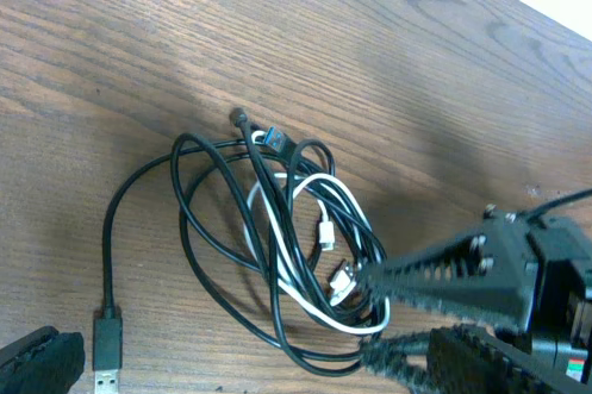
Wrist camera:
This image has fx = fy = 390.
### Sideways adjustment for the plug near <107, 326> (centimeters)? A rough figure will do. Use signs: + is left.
8

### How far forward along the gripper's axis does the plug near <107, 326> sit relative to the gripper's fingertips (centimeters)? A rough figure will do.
9

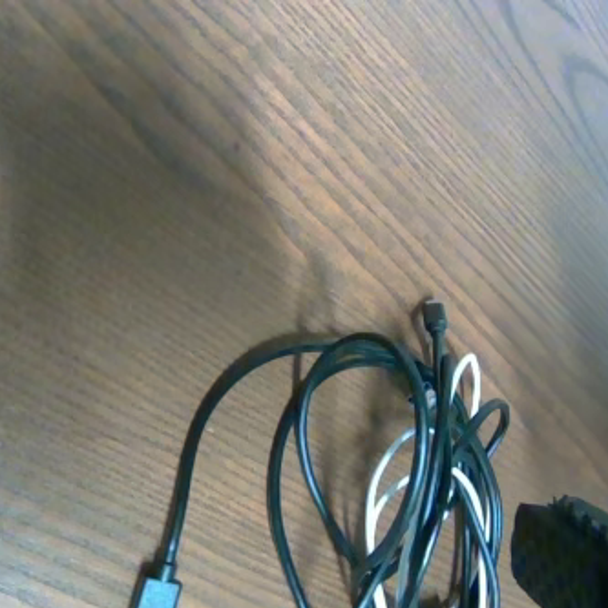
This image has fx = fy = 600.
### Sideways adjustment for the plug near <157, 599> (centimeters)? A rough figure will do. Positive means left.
3

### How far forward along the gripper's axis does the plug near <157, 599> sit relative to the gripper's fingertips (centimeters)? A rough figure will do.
8

